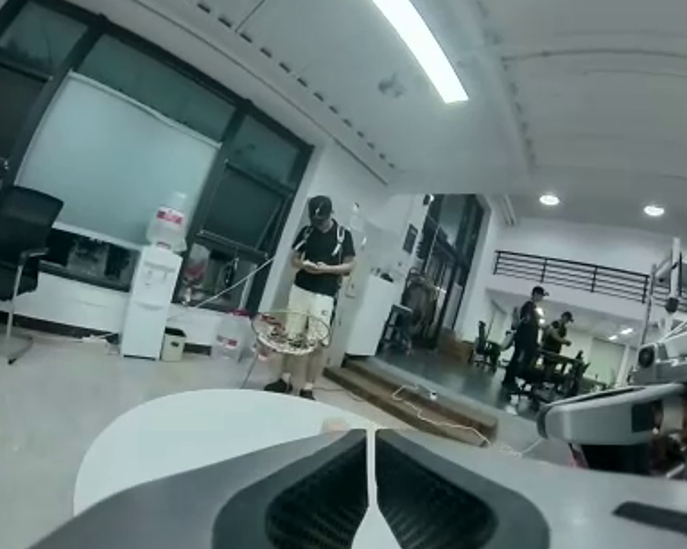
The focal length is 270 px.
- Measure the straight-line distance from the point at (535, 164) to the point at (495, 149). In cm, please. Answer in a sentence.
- The 3D distance between the point at (535, 164) and the point at (495, 149) comes to 46.9 centimetres.
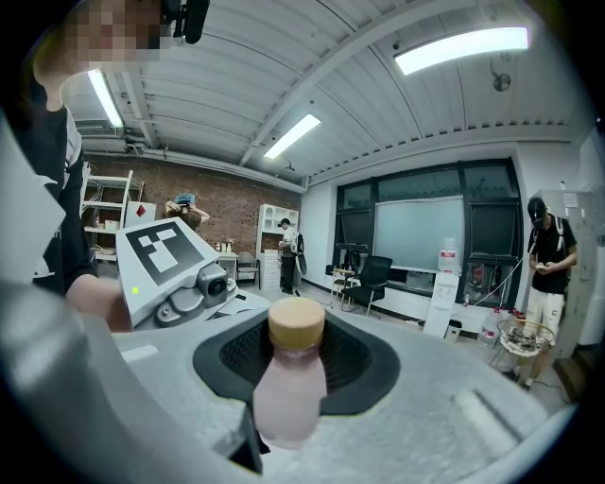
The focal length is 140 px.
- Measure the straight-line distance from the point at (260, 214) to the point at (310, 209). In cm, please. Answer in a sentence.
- The 3D distance between the point at (260, 214) and the point at (310, 209) comes to 129.6 centimetres.
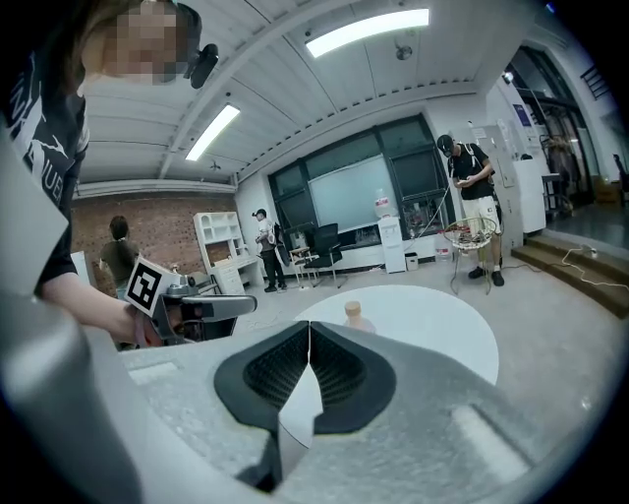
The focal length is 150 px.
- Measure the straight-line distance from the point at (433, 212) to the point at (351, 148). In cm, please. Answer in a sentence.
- The 3D distance between the point at (433, 212) and the point at (351, 148) comes to 193.9 centimetres.
